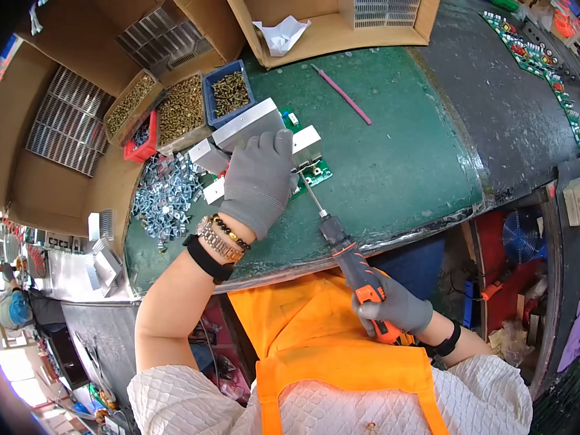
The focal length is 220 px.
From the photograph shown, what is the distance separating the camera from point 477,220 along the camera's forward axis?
2.134 feet

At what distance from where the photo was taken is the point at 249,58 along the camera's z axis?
0.431 meters

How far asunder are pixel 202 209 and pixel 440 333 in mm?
483

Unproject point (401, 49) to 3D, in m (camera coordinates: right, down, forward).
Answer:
(0.251, -0.389, 0.358)

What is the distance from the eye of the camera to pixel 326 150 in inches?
14.47

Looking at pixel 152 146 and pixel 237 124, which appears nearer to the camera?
pixel 237 124

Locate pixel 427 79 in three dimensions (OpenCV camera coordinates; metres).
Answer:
(0.288, -0.292, 0.338)

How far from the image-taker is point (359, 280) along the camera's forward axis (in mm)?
303

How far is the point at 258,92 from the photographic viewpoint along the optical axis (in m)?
0.407

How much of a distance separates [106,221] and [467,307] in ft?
5.085

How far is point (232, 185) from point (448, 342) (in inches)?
16.55

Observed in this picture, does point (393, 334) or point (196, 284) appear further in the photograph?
point (393, 334)

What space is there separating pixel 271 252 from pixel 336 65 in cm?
39.9

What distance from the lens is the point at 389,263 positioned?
482mm

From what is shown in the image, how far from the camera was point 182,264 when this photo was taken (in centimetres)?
25.6

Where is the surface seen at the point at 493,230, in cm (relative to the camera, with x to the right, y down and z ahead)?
(80.3, 6.2, 60.6)

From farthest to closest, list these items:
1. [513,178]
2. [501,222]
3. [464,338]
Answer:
[501,222]
[513,178]
[464,338]

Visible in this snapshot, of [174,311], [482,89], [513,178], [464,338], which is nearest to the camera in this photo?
[174,311]

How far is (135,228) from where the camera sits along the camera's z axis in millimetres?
434

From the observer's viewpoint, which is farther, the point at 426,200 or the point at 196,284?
the point at 426,200

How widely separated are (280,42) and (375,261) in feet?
1.819

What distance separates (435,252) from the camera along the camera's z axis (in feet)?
1.365

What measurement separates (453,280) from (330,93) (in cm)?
105.9
